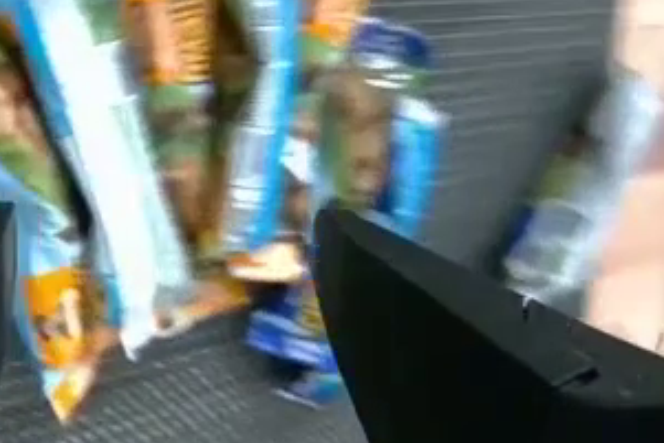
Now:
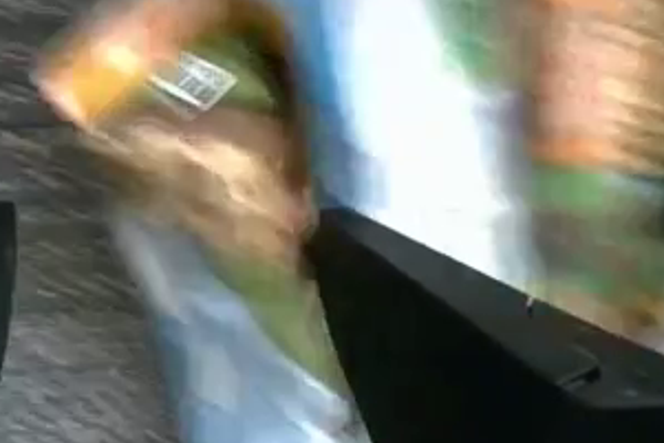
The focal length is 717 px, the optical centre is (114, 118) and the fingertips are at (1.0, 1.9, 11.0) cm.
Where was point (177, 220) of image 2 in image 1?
out of view
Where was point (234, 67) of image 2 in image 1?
out of view
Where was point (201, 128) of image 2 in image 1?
out of view
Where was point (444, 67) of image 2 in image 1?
[93, 38]
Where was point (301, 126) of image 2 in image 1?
[27, 74]
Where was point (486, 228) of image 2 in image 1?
[131, 123]
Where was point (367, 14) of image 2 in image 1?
[50, 17]
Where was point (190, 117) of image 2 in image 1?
out of view
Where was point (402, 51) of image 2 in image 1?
[73, 34]
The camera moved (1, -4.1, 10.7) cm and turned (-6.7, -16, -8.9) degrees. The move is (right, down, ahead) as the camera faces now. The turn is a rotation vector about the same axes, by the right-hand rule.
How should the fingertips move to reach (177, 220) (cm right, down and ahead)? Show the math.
Same point in image 1: out of view, so can't triangulate
Depth by eye ≈ 11.8 cm
Right of the camera = (x - centre x) · depth / focal length = (177 - 114) · 11.8 / 717 = 1.0 cm
Down from the camera = (y - centre y) · depth / focal length = (220 - 118) · 11.8 / 717 = 1.7 cm
From the fingertips = (right, down, depth) - fingertips = (1.0, 1.7, 11.8) - (1.0, 1.9, 11.0) = (0.0, -0.2, 0.8) cm
If I closed now, would that point be between the fingertips? maybe
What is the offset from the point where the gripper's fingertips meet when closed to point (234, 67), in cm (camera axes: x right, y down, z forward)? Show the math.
Same point in image 1: out of view, so can't triangulate
Depth by eye ≈ 11.0 cm
Right of the camera = (x - centre x) · depth / focal length = (234 - 114) · 11.0 / 717 = 1.8 cm
Down from the camera = (y - centre y) · depth / focal length = (67 - 118) · 11.0 / 717 = -0.8 cm
From the fingertips = (right, down, depth) - fingertips = (1.8, -0.8, 11.0) - (1.0, 1.9, 11.0) = (0.8, -2.7, 0.0) cm
If I closed now, would that point be between the fingertips? no
